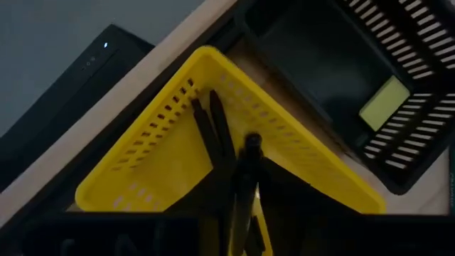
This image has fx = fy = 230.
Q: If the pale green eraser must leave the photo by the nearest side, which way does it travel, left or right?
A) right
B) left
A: A
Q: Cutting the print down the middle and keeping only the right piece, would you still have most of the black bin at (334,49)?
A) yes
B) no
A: A
